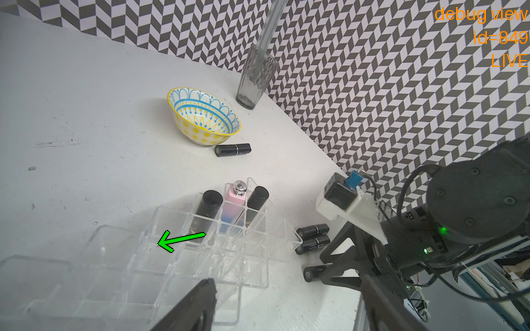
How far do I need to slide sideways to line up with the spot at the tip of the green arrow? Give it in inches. 5.4 left
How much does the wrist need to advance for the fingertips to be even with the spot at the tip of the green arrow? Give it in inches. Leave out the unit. 3.6
